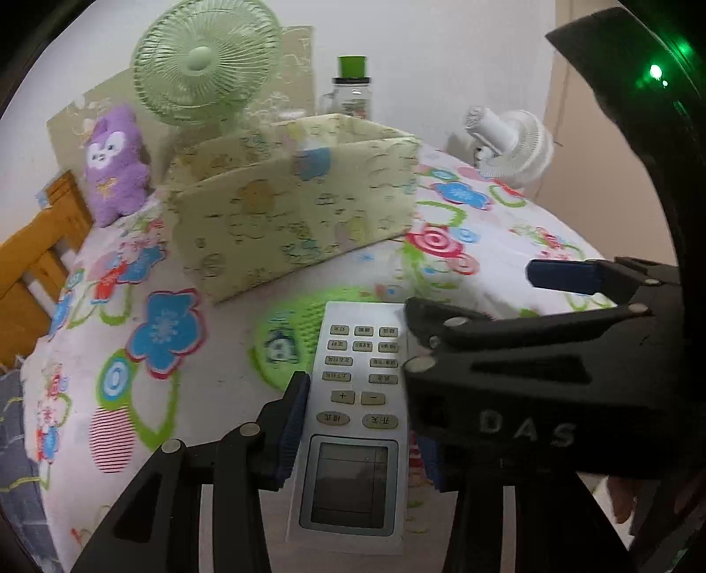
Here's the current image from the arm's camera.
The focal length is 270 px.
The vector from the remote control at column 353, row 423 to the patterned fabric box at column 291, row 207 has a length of 13.9 cm.
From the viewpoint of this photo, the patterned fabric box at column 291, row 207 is 16.9 cm away.
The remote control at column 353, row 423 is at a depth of 9.7 cm.
